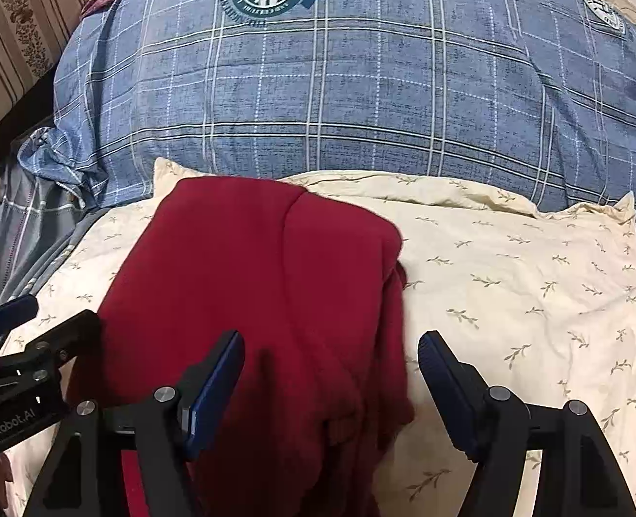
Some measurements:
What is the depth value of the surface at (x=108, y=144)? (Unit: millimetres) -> It's roughly 406 millimetres from the lens.
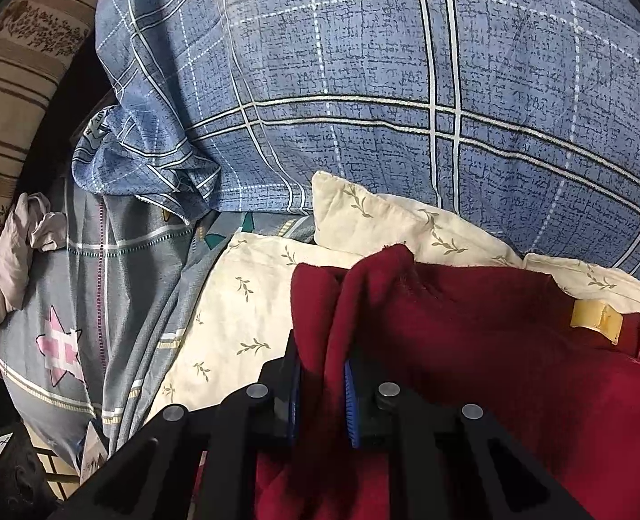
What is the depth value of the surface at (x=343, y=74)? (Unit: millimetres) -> It's roughly 139 millimetres from the lens.
